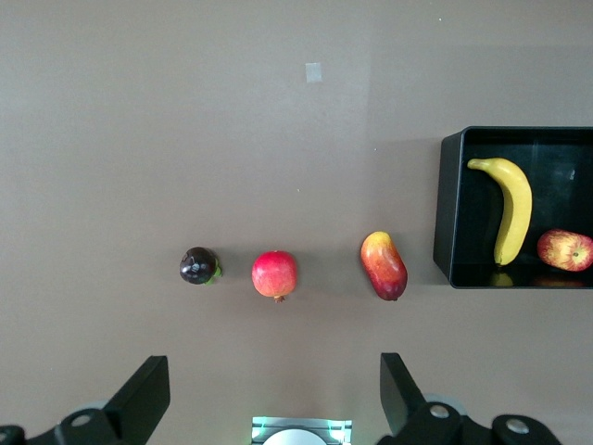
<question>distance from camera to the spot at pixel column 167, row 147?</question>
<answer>I'd say 0.61 meters.</answer>
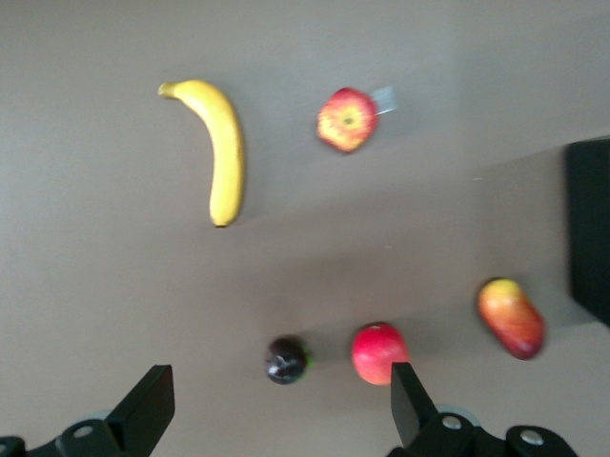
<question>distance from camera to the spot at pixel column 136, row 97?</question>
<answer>I'd say 0.47 meters.</answer>
